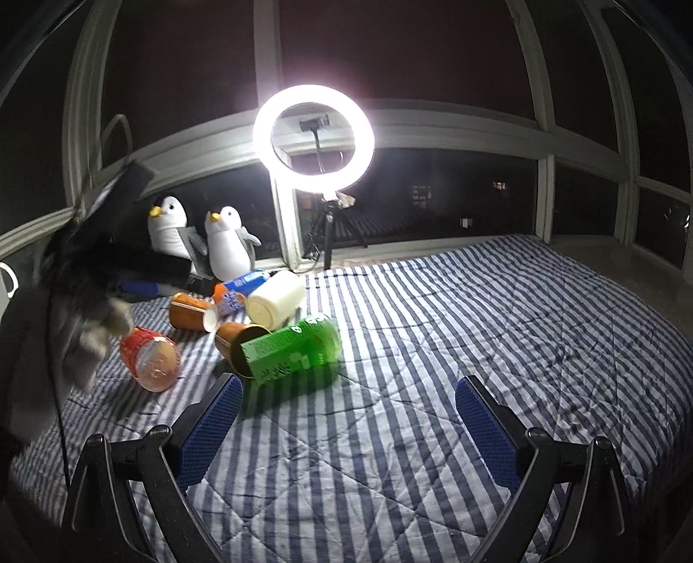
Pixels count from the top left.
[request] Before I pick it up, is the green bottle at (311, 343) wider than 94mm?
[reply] no
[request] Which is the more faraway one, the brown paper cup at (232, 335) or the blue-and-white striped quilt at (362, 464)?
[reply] brown paper cup
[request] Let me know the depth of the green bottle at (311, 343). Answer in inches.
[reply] 13.1
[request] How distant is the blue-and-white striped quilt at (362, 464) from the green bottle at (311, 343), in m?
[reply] 0.163
